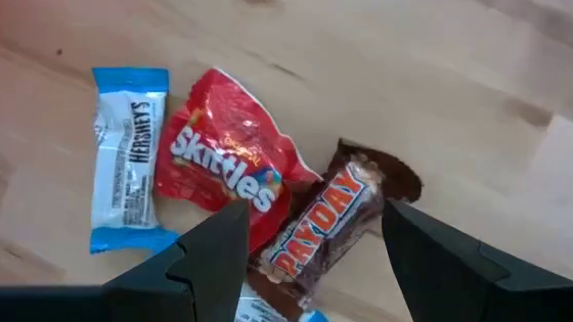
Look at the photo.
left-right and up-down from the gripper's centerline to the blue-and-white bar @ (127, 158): Left by 8.9 centimetres; up by 0.2 centimetres.
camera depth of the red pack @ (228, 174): 14.9 centimetres.
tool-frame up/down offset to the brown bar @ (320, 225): Down by 2.2 centimetres.
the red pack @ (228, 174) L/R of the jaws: Left.
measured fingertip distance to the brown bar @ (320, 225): 3.8 centimetres.
